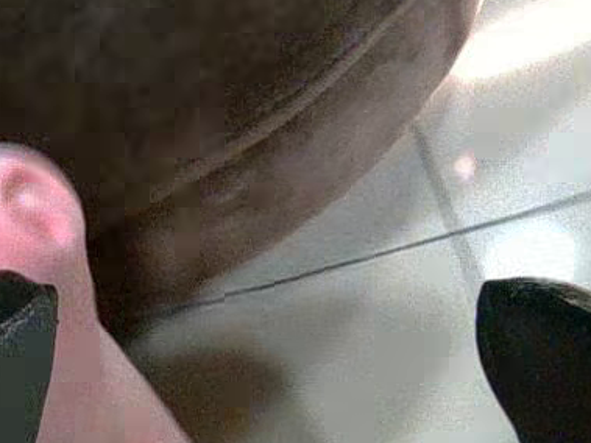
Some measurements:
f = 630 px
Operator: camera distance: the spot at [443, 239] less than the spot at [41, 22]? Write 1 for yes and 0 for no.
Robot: 0
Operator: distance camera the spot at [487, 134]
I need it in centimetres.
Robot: The camera sees the spot at [487, 134] at a depth of 52.5 centimeters.
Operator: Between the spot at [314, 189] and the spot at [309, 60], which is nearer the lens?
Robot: Of the spot at [309, 60] and the spot at [314, 189], the camera is closer to the spot at [309, 60].
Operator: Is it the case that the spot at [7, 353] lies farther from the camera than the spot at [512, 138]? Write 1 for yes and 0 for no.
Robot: 0
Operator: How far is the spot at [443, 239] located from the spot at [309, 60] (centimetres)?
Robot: The straight-line distance between the spot at [443, 239] and the spot at [309, 60] is 23.3 centimeters.
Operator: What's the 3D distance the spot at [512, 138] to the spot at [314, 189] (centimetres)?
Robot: The real-world distance between the spot at [512, 138] and the spot at [314, 189] is approximately 18.4 centimeters.
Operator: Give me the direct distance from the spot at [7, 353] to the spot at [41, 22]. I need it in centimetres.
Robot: The real-world distance between the spot at [7, 353] and the spot at [41, 22] is approximately 14.9 centimeters.
